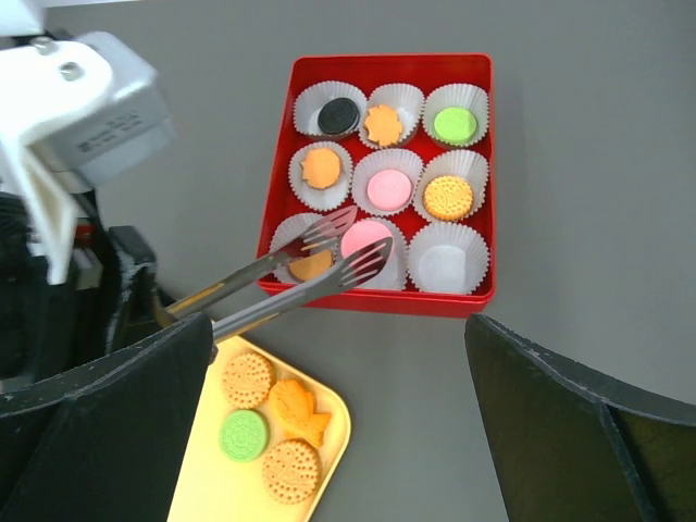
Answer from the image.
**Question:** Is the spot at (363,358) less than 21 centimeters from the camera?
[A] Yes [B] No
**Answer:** [B]

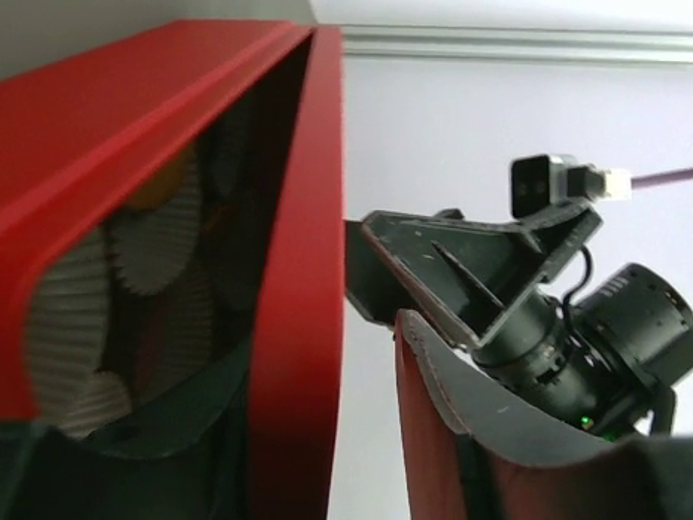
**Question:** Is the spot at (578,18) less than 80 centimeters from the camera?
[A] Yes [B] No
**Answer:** [A]

